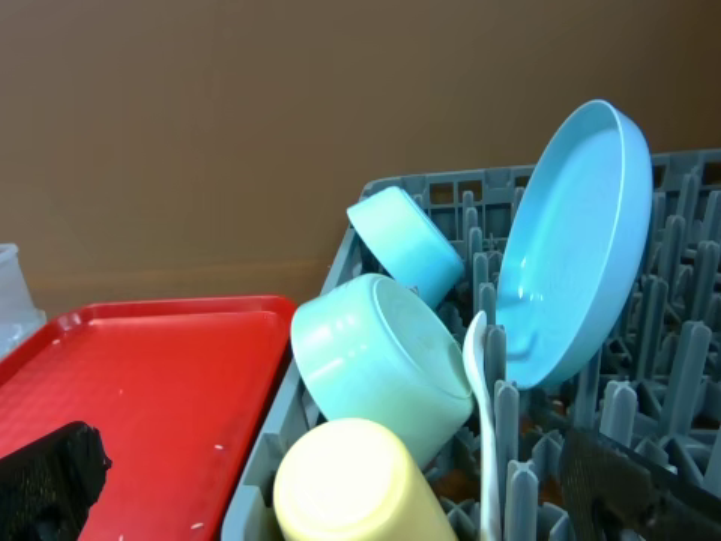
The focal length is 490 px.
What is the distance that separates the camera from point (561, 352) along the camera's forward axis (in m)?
0.257

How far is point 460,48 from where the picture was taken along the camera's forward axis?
517mm

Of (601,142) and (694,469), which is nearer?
(694,469)

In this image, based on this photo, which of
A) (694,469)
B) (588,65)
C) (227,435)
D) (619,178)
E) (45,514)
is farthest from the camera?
(588,65)

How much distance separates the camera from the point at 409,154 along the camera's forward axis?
571mm

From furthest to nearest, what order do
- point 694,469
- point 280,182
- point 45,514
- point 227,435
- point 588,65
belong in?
point 280,182
point 588,65
point 227,435
point 694,469
point 45,514

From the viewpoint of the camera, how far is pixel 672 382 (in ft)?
0.977

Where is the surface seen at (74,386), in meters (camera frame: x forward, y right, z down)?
(0.437, -0.268, 0.109)

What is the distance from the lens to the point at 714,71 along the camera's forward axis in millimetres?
509

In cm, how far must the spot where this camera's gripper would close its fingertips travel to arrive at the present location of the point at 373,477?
9.8

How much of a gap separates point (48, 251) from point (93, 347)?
0.276 meters

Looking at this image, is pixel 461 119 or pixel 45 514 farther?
pixel 461 119

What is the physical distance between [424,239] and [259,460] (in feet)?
0.733

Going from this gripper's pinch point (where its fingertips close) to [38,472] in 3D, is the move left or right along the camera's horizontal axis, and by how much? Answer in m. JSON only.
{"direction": "left", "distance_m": 0.043}

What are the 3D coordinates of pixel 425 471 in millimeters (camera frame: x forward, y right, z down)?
(296, 39, 121)

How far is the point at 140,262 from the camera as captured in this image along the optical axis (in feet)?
2.210

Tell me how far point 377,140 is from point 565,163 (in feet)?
0.821

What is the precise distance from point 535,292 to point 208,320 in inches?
13.06

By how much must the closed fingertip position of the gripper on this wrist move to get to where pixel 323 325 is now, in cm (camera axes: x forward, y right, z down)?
(16.6, -1.4, -0.5)

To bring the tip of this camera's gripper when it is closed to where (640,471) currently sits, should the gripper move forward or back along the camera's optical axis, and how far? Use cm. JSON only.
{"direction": "back", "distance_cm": 2.0}

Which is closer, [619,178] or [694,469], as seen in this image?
[619,178]

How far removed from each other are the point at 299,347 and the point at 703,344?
220 mm

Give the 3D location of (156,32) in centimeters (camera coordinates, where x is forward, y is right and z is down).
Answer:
(53.3, -23.0, -26.9)

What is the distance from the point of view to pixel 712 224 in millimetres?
458

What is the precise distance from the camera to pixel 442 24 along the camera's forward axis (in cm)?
50.8

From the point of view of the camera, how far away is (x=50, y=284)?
67.2 cm

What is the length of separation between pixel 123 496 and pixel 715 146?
0.649 metres
